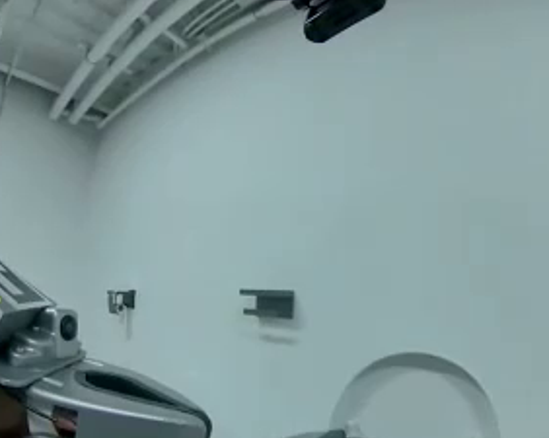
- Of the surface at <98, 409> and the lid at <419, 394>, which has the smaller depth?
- It's the surface at <98, 409>.
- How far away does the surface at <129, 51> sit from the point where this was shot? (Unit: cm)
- Around 178.9cm.
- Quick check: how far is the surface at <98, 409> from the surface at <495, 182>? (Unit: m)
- ~0.871m
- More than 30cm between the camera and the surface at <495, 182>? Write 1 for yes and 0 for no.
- 1
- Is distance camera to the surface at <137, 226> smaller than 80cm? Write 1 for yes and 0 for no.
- 0
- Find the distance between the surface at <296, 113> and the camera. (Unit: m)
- Roughly 1.164m.
